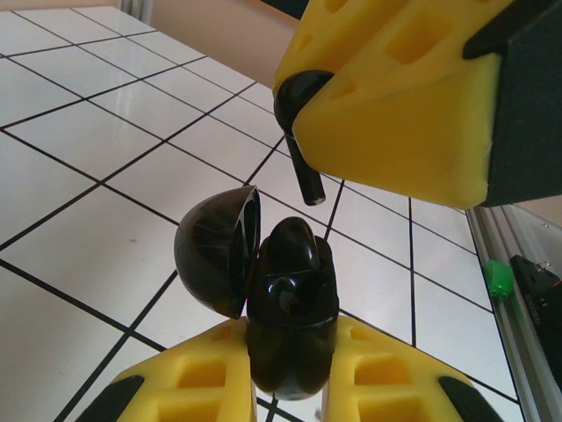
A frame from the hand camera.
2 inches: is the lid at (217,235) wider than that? no
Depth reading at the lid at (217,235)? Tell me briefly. The distance between the lens and the lid at (217,235) is 2.9 inches.
